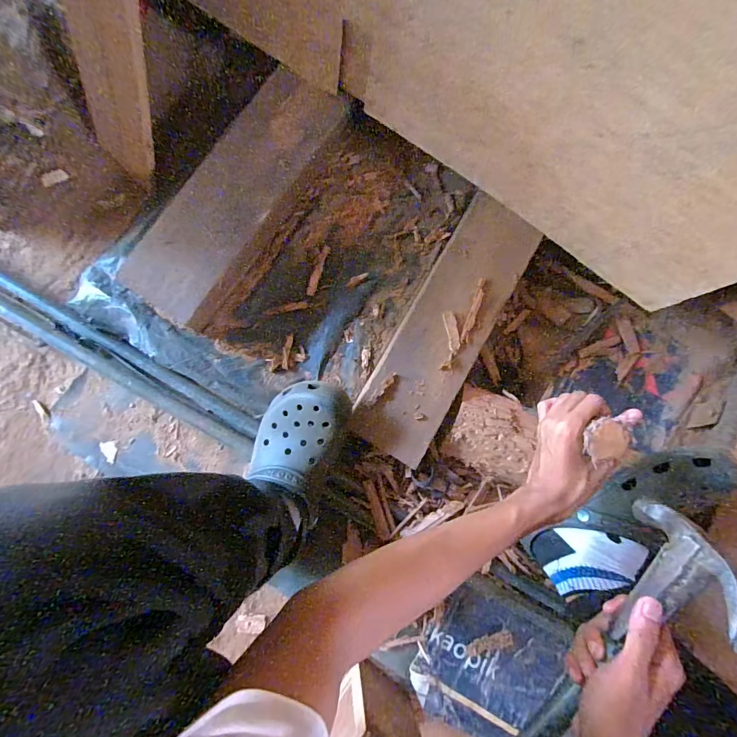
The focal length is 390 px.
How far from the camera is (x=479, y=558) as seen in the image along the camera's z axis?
1.147 feet

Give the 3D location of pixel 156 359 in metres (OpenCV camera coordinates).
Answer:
(-0.305, -0.014, 0.563)

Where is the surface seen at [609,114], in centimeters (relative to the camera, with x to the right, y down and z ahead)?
(24.1, -25.4, 39.2)

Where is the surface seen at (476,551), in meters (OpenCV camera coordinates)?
(0.096, 0.162, 0.348)

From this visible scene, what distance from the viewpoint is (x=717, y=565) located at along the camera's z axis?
29.3cm

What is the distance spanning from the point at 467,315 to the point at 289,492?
33.9 cm

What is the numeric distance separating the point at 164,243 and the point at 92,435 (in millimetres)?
310

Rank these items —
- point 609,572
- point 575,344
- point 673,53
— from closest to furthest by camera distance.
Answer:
point 673,53, point 609,572, point 575,344

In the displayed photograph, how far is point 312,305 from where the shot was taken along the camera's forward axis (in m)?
0.61

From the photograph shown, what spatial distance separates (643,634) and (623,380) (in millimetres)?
451

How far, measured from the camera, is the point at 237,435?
22.94 inches

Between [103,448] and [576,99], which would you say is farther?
[103,448]

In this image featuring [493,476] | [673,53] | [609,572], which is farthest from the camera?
[493,476]

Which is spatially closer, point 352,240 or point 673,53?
point 673,53

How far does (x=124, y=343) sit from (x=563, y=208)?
2.096ft

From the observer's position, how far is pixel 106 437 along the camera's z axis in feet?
1.92

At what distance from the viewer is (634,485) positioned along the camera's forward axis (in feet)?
1.62

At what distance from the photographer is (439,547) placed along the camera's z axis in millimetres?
337

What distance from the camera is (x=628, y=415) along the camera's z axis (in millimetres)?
398

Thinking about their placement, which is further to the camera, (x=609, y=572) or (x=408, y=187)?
(x=408, y=187)

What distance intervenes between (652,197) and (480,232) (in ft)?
0.66

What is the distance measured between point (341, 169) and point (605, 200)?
1.221ft

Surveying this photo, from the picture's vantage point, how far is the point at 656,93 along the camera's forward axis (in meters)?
0.36
